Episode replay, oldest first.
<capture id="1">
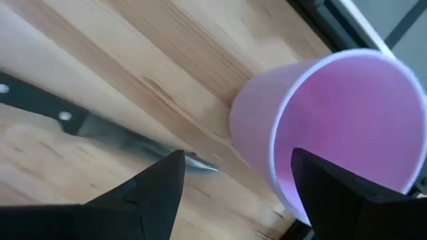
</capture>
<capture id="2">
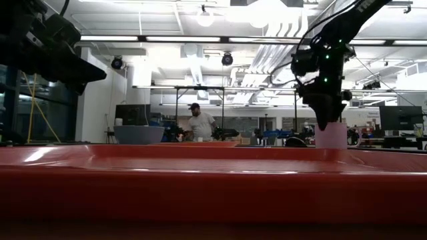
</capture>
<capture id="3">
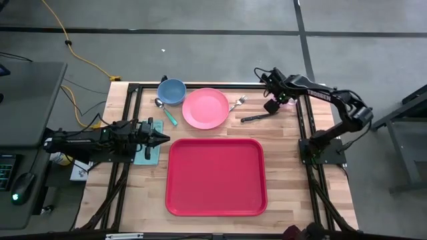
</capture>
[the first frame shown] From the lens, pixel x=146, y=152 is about 17.1 centimeters away.
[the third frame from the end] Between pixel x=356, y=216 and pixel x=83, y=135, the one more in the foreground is pixel x=356, y=216.
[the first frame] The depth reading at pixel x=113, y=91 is 16.3 centimeters.
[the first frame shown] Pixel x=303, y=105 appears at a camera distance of 18.5 centimeters.
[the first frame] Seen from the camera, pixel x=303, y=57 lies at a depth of 18.8 centimeters.
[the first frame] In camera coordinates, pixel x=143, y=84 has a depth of 16.6 centimeters.
